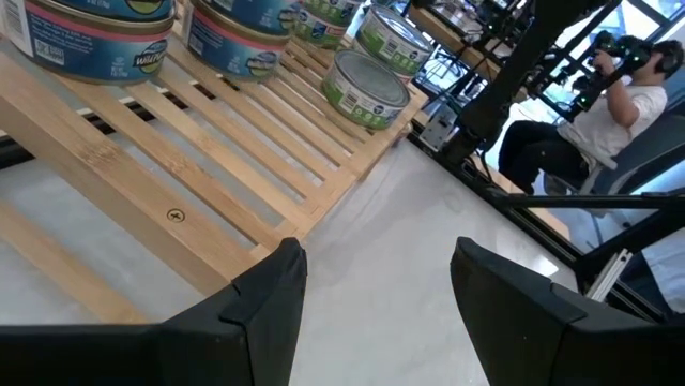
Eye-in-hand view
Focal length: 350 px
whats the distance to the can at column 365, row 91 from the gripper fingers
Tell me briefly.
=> Approximately 0.229 m.
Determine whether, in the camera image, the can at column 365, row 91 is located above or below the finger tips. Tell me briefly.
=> In the camera image, the can at column 365, row 91 is above the finger tips.
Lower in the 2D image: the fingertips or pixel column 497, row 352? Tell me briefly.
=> Pixel column 497, row 352 is lower in the 2D image.
